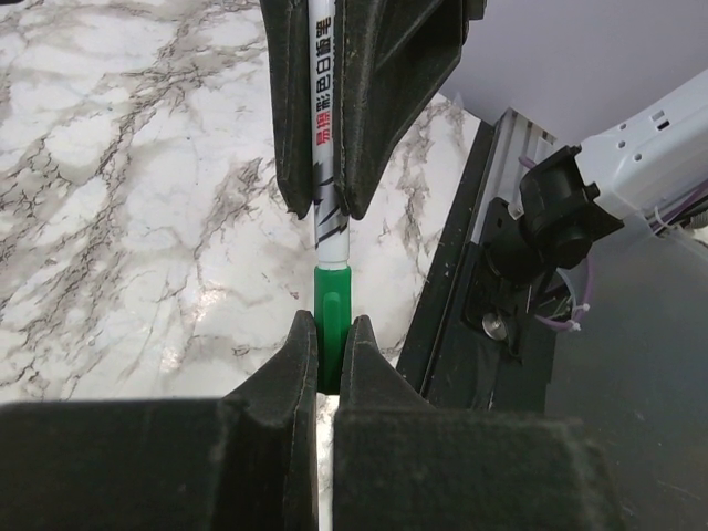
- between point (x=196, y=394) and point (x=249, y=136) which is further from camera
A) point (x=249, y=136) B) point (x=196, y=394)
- A
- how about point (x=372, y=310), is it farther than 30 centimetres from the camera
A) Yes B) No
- A
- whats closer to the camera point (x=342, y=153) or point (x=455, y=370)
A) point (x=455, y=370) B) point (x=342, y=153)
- B
